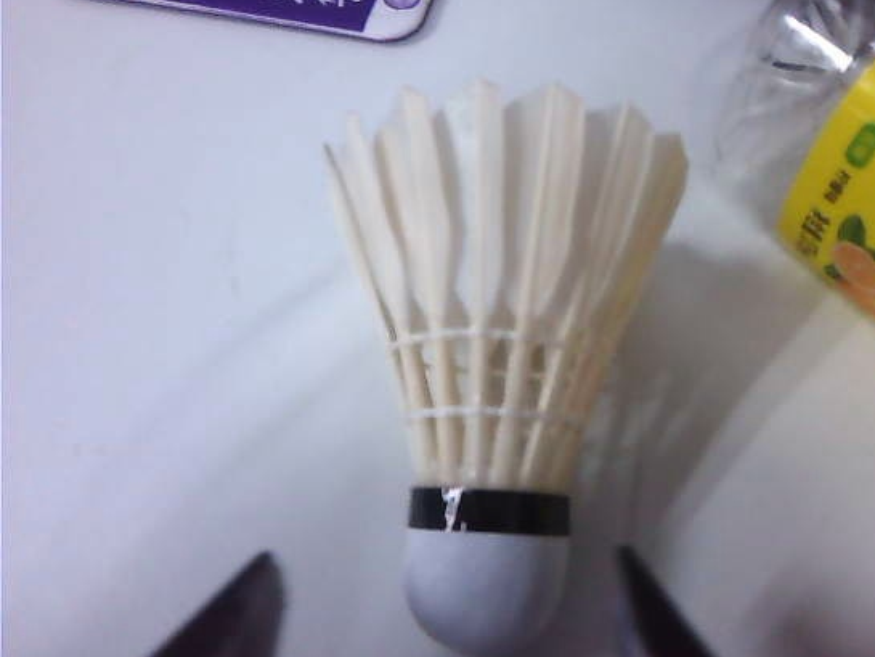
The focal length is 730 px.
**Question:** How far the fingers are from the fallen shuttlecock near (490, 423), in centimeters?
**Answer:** 2.3 cm.

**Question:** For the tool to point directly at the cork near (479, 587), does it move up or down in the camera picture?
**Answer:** Down.

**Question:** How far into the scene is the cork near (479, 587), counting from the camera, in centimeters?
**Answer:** 10.9 cm.

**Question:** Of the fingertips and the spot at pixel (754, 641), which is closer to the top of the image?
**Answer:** The fingertips.

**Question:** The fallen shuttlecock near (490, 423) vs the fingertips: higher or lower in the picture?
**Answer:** Higher.

